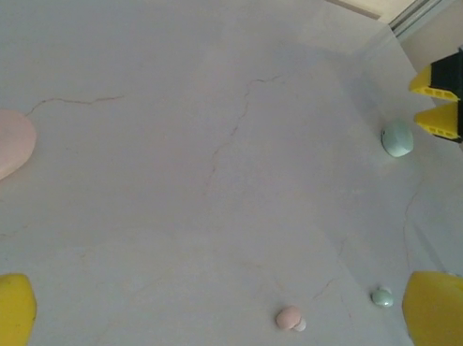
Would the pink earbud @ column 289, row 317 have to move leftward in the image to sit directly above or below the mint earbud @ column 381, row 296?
no
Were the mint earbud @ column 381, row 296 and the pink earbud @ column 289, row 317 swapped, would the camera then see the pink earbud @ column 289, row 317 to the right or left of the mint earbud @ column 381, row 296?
right
